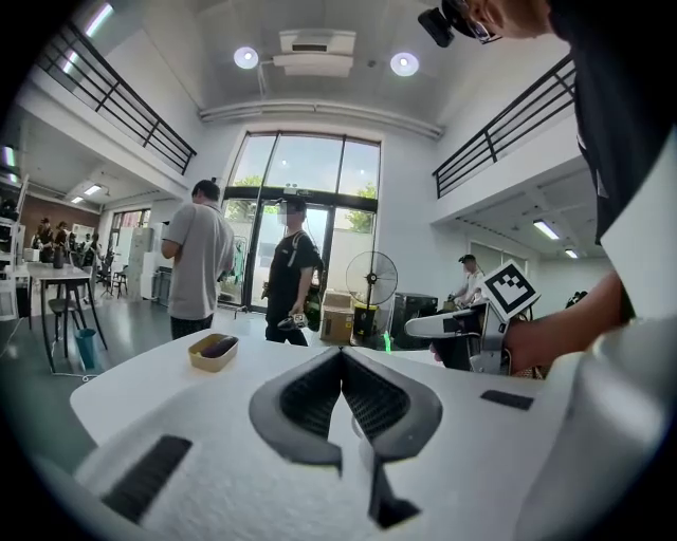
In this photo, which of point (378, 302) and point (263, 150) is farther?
point (263, 150)

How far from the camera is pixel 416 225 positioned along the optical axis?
3.314m

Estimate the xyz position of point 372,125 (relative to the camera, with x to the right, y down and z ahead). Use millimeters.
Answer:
(878, -3753, 3251)

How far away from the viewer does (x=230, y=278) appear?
9.637 ft

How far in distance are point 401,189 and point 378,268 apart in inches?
85.23

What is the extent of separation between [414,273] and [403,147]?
3207mm

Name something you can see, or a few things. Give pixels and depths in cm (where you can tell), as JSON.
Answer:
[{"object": "yellow tray", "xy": [215, 365], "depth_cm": 34.4}, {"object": "white counter", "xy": [148, 386]}]

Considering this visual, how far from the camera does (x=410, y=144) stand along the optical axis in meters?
3.329

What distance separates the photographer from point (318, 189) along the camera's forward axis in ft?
11.187

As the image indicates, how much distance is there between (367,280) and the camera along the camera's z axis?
2.404 m

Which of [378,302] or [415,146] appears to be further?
[415,146]

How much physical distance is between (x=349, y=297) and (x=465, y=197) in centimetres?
278.2

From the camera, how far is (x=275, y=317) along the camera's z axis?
118.4 centimetres

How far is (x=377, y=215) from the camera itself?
3.420m

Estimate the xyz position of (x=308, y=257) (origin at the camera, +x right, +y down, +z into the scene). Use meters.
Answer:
(-0.236, -0.095, 1.214)

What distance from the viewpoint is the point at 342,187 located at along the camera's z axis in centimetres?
345.0

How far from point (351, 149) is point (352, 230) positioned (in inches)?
87.07
